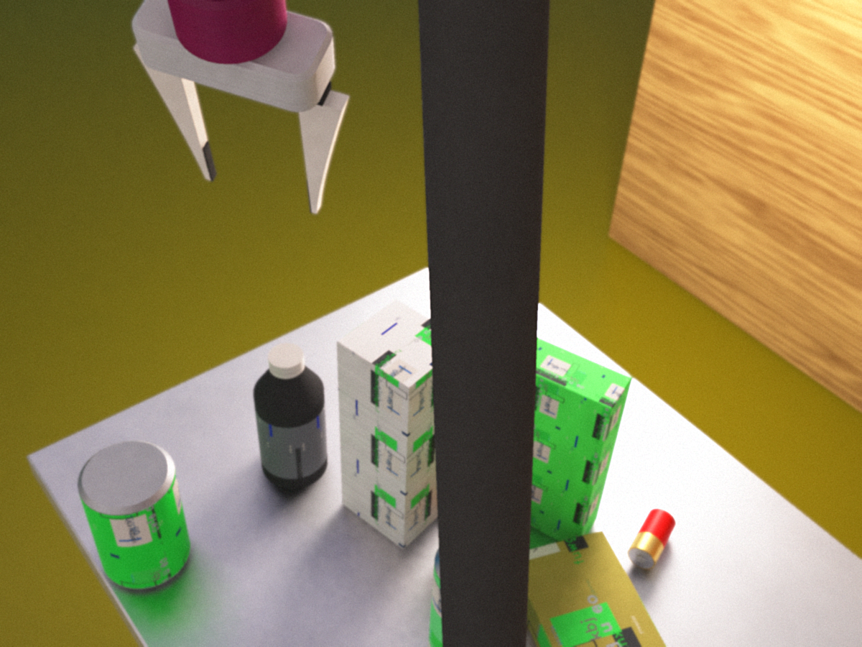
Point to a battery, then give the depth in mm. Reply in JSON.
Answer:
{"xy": [651, 538], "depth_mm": 856}

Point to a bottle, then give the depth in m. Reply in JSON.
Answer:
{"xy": [291, 420], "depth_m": 0.848}

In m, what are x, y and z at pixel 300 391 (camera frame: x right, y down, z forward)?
(-0.111, 0.058, 0.845)

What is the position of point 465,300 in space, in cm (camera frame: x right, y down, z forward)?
(1.2, -0.8, 35.3)

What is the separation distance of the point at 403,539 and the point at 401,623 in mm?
73

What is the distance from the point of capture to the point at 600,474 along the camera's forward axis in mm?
822

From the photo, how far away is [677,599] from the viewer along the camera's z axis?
2.765ft

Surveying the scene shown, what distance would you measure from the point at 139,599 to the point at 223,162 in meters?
1.950

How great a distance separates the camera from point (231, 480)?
3.007 feet

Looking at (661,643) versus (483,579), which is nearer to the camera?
(483,579)

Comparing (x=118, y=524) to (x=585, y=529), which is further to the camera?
(x=585, y=529)

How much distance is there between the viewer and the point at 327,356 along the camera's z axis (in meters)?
1.040

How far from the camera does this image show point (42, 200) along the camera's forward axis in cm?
248.0

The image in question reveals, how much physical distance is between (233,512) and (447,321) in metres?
0.583

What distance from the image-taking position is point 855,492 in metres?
1.901

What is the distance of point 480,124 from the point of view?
12.37 inches

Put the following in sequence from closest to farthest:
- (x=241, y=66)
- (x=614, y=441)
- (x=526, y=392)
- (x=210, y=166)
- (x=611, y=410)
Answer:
(x=526, y=392), (x=241, y=66), (x=210, y=166), (x=611, y=410), (x=614, y=441)

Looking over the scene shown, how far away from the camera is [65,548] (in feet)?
5.710

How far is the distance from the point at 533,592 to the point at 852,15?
1.346m
